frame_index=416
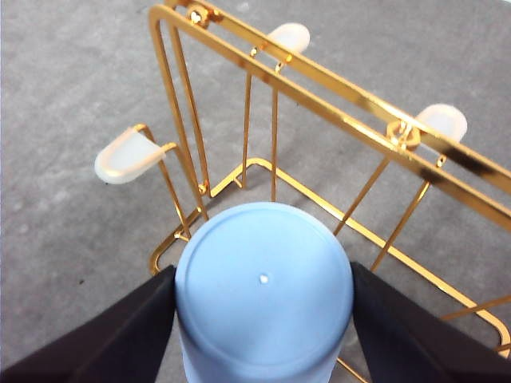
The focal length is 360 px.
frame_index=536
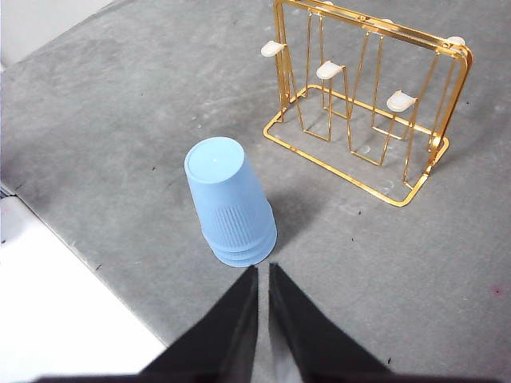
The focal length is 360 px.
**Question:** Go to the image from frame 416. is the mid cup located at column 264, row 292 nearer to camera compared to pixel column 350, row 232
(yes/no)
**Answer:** yes

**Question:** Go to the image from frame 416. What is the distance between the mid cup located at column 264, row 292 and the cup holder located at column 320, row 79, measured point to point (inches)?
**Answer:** 2.9

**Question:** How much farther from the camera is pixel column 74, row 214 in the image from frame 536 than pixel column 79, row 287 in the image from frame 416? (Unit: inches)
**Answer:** 9.7

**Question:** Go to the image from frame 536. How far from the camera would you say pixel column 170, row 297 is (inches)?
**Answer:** 16.3

